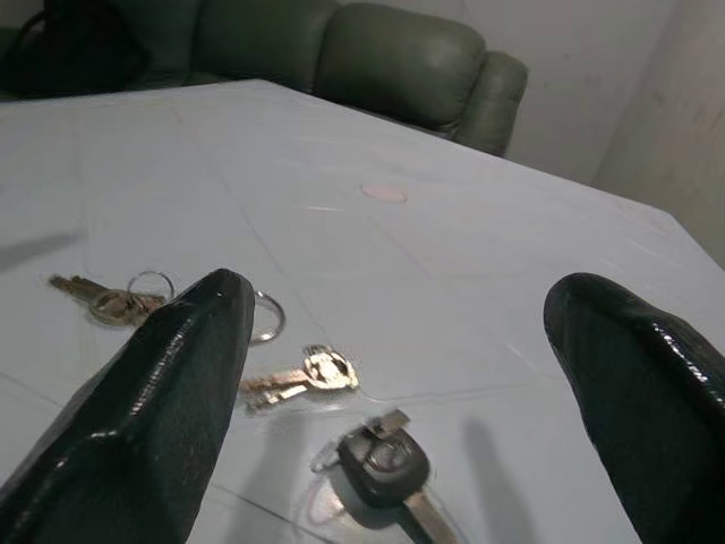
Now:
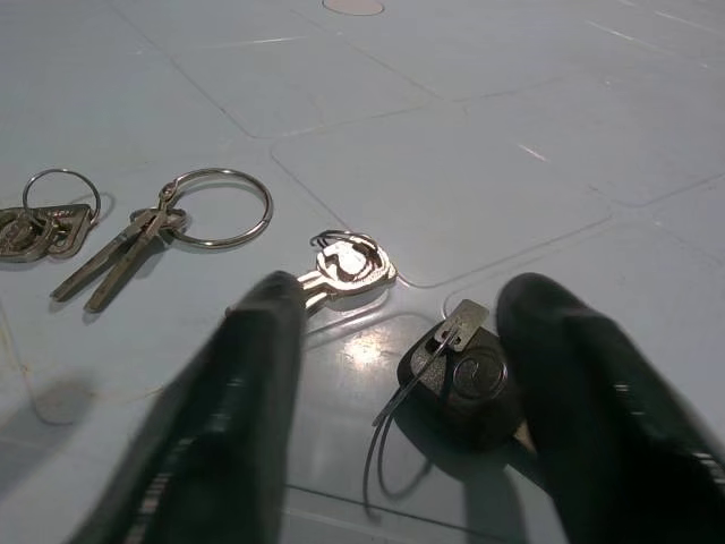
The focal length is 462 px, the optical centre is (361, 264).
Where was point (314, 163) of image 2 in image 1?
[322, 301]
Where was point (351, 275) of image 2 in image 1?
[325, 379]
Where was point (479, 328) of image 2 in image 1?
[400, 428]
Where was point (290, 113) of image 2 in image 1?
[315, 263]
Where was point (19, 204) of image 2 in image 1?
[124, 288]
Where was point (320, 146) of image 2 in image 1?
[330, 290]
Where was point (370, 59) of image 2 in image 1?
[385, 235]
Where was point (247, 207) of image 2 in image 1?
[267, 321]
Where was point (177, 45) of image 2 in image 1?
[249, 201]
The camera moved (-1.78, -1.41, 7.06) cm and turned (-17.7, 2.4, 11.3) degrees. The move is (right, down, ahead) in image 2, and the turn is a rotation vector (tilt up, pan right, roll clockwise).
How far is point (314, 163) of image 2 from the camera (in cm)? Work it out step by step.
Match in image 1: (322, 301)
Lens distortion: small
Without the rotation = (322, 301) rotated by (17.7, -2.4, -11.3) degrees = (295, 166)
Shift in x = 295 - 314 = -19 px
Pixels from centre = 295 - 361 = -66 px
Depth = (focal length * move right - pixels from centre * move ahead) / shift = (462 * (-1.78) - (-66) * 7.06) / (-19) = (-822.36 - (-465.96)) / (-19) = -356.4 / (-19) = 18.8 cm
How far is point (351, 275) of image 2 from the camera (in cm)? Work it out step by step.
Match in image 1: (325, 379)
Lens distortion: small
Without the rotation = (325, 379) rotated by (17.7, -2.4, -11.3) degrees = (316, 242)
Shift in x = 316 - 351 = -35 px
Pixels from centre = 316 - 361 = -45 px
Depth = (focal length * move right - pixels from centre * move ahead) / shift = (462 * (-1.78) - (-45) * 7.06) / (-35) = (-822.36 - (-317.7)) / (-35) = -504.66 / (-35) = 14.4 cm
